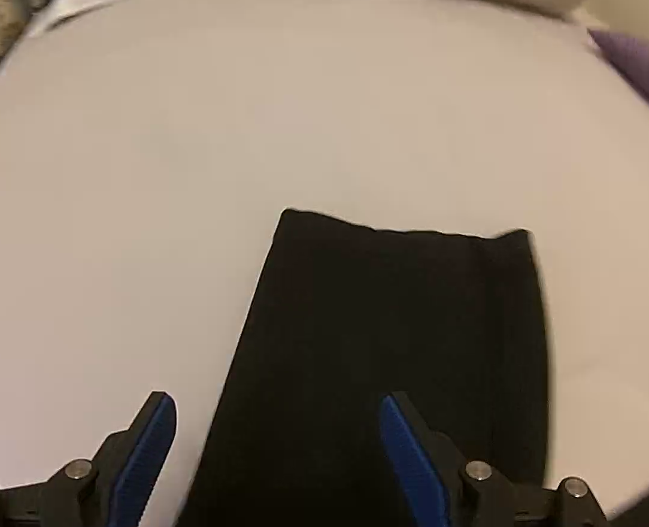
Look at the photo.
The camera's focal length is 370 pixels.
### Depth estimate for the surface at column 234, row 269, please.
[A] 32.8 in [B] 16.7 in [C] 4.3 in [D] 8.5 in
D

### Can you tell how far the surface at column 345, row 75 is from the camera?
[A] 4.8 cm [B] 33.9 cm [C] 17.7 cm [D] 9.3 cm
B

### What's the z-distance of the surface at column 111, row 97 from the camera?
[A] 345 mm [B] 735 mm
A

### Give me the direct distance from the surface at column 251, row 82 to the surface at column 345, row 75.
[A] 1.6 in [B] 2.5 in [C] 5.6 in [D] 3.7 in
D

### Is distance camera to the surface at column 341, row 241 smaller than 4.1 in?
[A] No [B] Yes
A

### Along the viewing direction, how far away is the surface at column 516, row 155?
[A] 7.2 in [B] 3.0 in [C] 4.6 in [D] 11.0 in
D

